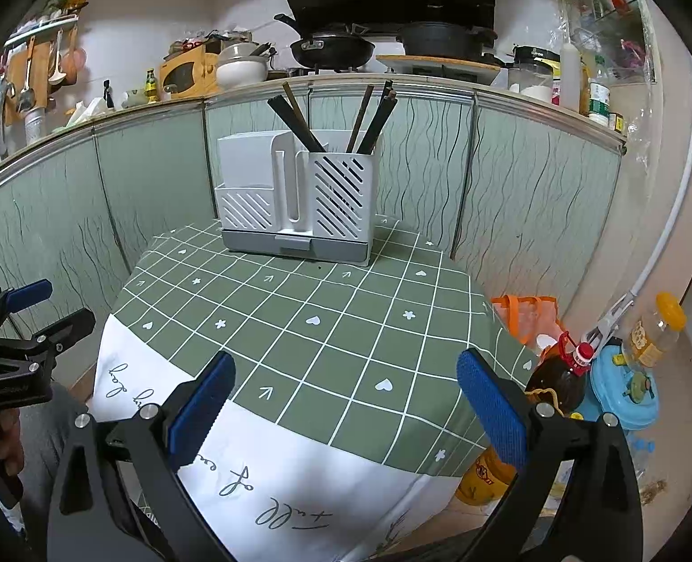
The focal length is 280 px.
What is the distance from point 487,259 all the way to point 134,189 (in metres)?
1.08

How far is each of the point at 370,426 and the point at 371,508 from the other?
7.2 cm

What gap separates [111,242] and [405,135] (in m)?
0.90

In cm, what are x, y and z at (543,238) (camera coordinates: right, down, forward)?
(53.1, -11.3, 59.4)

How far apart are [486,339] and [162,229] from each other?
97.7 cm

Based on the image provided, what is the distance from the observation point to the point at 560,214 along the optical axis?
21.30 inches

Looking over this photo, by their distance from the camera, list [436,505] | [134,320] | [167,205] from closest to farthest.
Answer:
[436,505] → [134,320] → [167,205]

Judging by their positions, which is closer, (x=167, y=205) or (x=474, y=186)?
(x=474, y=186)

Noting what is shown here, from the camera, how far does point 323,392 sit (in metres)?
0.23

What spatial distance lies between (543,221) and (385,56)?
2.221 ft

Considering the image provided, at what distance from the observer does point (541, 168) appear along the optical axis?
1.668 feet

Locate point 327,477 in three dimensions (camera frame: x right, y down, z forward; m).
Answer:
(-0.014, 0.147, 0.168)

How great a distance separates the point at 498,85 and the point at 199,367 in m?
1.28

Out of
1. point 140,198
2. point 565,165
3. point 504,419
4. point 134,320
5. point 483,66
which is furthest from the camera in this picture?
point 140,198

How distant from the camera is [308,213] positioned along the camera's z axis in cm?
37.5

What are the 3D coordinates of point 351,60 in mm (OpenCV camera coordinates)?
(21, -800, 766)

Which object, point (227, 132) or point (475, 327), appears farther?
point (227, 132)

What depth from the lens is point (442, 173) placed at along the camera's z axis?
2.090 feet

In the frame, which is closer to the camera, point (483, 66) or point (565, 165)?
point (565, 165)

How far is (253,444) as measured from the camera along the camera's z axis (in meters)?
0.18

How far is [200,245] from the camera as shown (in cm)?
44.4

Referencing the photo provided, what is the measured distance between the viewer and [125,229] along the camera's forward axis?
0.64m

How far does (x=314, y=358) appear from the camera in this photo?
10.37 inches
